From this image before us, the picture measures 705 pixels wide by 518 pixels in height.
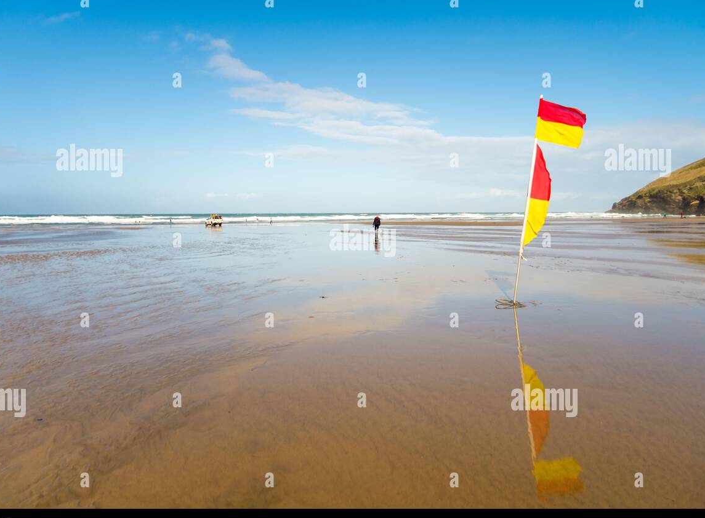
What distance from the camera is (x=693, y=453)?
3.37m

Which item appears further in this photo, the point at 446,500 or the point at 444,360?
the point at 444,360

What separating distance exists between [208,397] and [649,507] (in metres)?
4.63

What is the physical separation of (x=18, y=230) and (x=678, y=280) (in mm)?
64420

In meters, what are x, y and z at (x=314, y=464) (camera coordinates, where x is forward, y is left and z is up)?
(3.38, 0.35, -1.94)

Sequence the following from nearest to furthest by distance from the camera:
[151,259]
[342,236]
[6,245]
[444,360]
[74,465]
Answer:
[74,465]
[444,360]
[151,259]
[6,245]
[342,236]

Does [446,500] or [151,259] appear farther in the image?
[151,259]

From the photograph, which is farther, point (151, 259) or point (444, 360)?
point (151, 259)

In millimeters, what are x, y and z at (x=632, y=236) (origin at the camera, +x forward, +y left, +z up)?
(32508, -25427, 1996)

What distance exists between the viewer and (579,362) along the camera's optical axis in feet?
18.3

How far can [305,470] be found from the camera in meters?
3.30

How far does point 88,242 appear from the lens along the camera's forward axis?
2938 cm

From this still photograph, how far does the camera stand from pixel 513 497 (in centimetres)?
293

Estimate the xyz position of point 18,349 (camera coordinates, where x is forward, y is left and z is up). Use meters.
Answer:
(6.36, 5.70, -1.56)

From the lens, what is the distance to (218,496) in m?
3.02

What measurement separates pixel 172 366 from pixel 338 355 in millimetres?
2567

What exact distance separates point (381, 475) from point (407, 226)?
60.9 m

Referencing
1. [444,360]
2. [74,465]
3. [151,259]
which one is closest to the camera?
[74,465]

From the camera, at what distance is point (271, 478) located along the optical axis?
320 centimetres

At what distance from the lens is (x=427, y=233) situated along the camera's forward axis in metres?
42.1

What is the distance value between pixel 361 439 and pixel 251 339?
3.71 m

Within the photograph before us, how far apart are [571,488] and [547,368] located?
2595 millimetres

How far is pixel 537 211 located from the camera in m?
8.95
